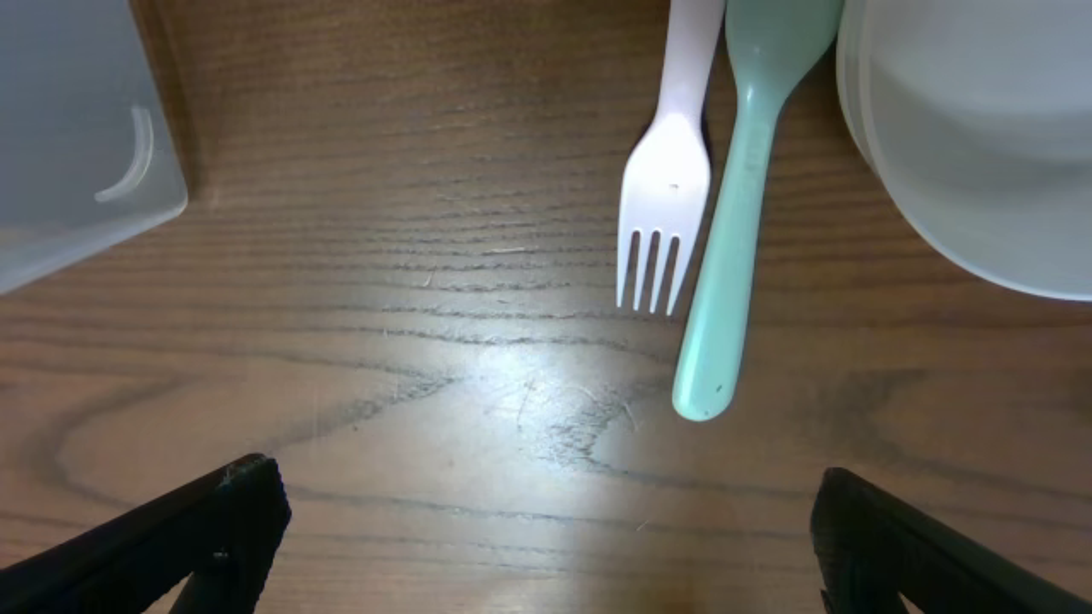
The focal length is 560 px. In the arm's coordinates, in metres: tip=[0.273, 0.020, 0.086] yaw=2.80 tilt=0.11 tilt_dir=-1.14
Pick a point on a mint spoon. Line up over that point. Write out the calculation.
Mint spoon: at (778, 31)
Where the gripper would land: (564, 306)
Error right in the image ≈ 0.057 m
Error up in the image ≈ 0.084 m
Image right, in the arm's axes = (cos(yaw), sin(yaw)) = (cos(2.80), sin(2.80)) = (-0.942, 0.335)
Image up, in the arm's axes = (-sin(yaw), cos(yaw)) = (-0.335, -0.942)
Move = error right × image right + error up × image up = 0.057 × (-0.942, 0.335) + 0.084 × (-0.335, -0.942) = (-0.082, -0.060) m
Goal = tip + move = (0.273, 0.020) + (-0.082, -0.060) = (0.191, -0.040) m
Length of the move = √((-0.082)² + (-0.060)²) = 0.102 m
Lined up before the move (within 0.02 m)? 0.102 ≥ 0.02, so no
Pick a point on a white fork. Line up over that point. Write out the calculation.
White fork: at (666, 179)
Where the gripper would land: (564, 306)
Error right in the image ≈ 0.030 m
Error up in the image ≈ 0.045 m
Image right, in the arm's axes = (cos(yaw), sin(yaw)) = (cos(2.80), sin(2.80)) = (-0.942, 0.335)
Image up, in the arm's axes = (-sin(yaw), cos(yaw)) = (-0.335, -0.942)
Move = error right × image right + error up × image up = 0.030 × (-0.942, 0.335) + 0.045 × (-0.335, -0.942) = (-0.043, -0.032) m
Goal = tip + move = (0.273, 0.020) + (-0.043, -0.032) = (0.230, -0.012) m
Length of the move = √((-0.043)² + (-0.032)²) = 0.054 m
Lined up before the move (within 0.02 m)? 0.054 ≥ 0.02, so no
